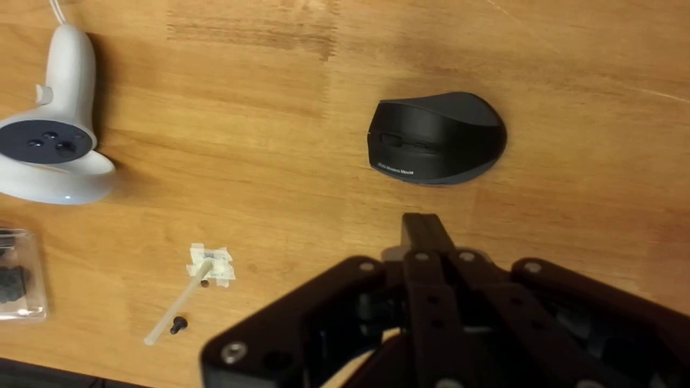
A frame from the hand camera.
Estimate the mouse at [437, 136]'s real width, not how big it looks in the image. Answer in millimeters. 66
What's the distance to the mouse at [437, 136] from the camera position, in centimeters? 28
